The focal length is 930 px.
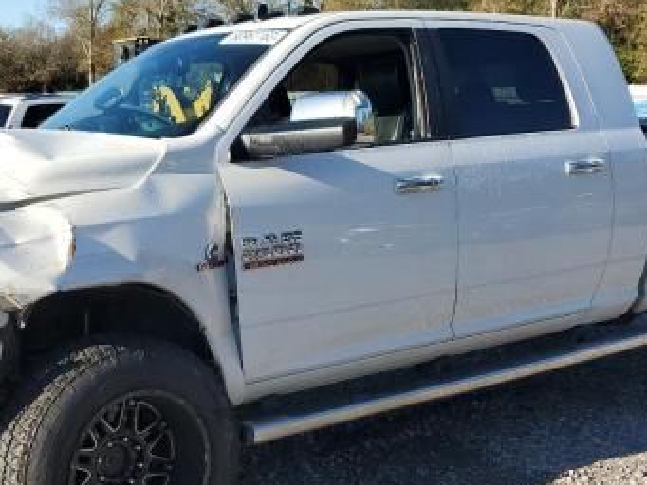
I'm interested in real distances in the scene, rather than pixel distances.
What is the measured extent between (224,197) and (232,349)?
1.81ft

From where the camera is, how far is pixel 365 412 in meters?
3.67

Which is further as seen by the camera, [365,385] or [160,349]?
[365,385]

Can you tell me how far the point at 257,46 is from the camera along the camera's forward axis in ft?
12.6

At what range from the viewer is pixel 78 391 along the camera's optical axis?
291cm

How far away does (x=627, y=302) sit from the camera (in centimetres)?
485

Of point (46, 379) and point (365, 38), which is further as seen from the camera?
point (365, 38)

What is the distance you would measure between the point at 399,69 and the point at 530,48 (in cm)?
80

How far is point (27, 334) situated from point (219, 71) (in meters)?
1.32

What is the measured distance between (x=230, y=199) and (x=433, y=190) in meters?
0.95

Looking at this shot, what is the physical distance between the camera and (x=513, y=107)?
439cm

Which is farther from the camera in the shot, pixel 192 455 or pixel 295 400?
pixel 295 400

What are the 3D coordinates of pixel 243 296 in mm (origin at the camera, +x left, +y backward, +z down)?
(285, -3328, 194)

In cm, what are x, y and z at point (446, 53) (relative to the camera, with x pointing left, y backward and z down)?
(-54, -421, -82)

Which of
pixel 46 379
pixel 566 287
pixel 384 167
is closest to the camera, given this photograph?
pixel 46 379

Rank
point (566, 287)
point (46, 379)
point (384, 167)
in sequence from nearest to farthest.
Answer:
point (46, 379), point (384, 167), point (566, 287)

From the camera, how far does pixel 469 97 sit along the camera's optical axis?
13.8 ft

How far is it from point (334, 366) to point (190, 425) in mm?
741

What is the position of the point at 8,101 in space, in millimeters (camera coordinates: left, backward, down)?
(4981, -14813, -2227)

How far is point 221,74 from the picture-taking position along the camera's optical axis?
375 centimetres

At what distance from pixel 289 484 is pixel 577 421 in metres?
1.74

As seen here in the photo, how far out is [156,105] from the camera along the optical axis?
12.5ft

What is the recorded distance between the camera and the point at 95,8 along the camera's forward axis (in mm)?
49236
